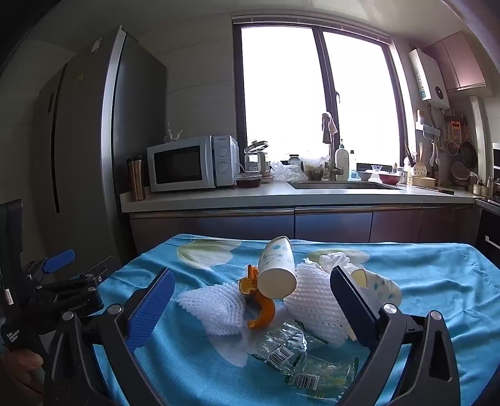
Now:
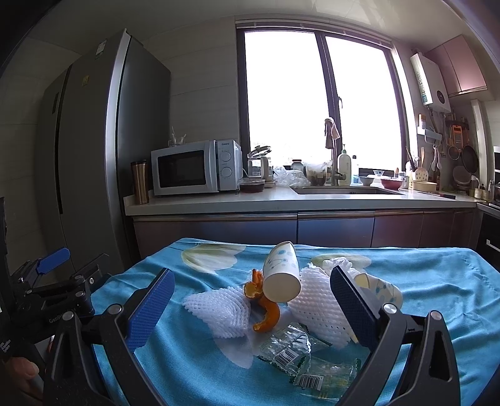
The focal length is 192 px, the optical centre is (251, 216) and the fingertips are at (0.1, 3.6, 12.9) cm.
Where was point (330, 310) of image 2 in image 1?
[327, 307]
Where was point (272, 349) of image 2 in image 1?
[266, 347]
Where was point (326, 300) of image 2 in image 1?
[322, 297]
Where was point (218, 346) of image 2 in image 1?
[212, 343]
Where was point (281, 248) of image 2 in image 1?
[276, 243]
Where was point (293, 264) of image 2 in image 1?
[289, 260]
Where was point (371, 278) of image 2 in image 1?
[368, 274]
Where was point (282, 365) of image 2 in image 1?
[276, 364]
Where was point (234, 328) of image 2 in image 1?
[228, 325]
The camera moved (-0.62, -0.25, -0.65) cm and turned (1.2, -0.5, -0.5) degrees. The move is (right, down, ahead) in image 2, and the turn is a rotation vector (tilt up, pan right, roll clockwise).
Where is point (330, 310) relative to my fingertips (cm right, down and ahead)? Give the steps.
Same point in image 1: (327, 307)
Lens distortion: too large to triangulate
Estimated depth ~ 19.4 cm
Right of the camera ~ 9.4 cm
Down from the camera ~ 11.2 cm
From the fingertips = (right, down, depth) - fingertips = (9.4, 11.2, 19.4) - (0.1, 3.6, 12.9) = (9.3, 7.6, 6.5) cm
Between the fingers? no
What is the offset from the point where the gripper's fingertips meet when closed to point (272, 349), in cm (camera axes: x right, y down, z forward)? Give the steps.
Same point in image 1: (266, 347)
Lens distortion: too large to triangulate
Estimated depth ~ 17.2 cm
Right of the camera ~ 2.3 cm
Down from the camera ~ 14.5 cm
From the fingertips = (right, down, depth) - fingertips = (2.3, 14.5, 17.2) - (0.1, 3.6, 12.9) = (2.2, 10.9, 4.3) cm
Between the fingers? no
